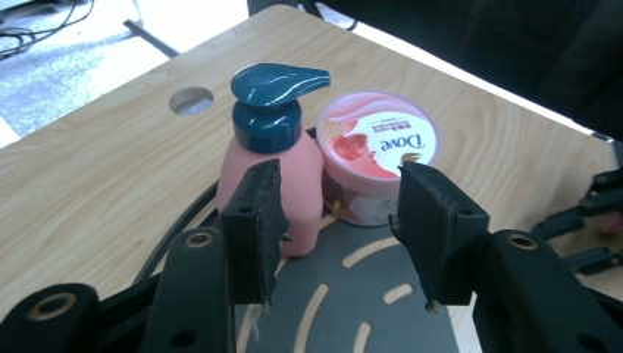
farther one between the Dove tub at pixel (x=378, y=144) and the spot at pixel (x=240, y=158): the Dove tub at pixel (x=378, y=144)
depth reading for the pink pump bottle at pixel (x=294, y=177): 7.6 inches
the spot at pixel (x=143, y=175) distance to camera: 11.9 inches
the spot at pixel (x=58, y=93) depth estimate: 49.9 inches
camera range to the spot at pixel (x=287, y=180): 7.5 inches
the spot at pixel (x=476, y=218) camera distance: 2.9 inches
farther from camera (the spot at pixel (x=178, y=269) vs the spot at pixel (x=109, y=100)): the spot at pixel (x=109, y=100)
